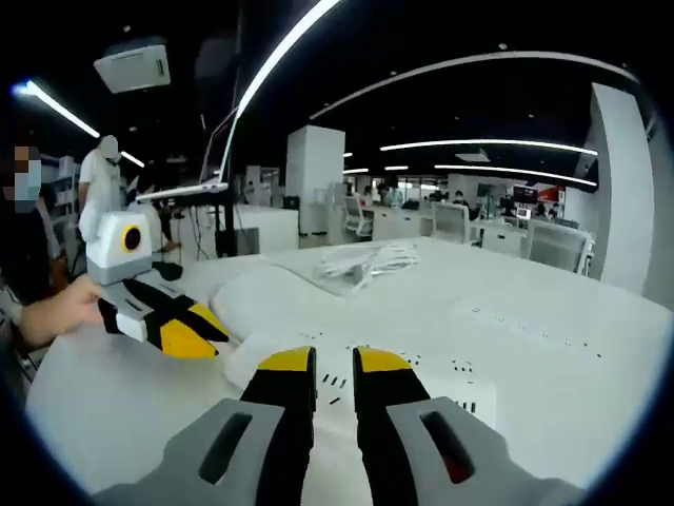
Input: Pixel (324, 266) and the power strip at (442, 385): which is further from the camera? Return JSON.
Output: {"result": "pixel (324, 266)"}
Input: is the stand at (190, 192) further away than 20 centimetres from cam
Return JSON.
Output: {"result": true}
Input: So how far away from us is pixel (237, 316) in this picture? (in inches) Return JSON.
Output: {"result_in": 10.4}
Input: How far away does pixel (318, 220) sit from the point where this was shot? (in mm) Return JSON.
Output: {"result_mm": 4376}
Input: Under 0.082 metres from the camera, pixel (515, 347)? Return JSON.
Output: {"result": false}
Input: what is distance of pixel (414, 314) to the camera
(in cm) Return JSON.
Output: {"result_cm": 28.0}
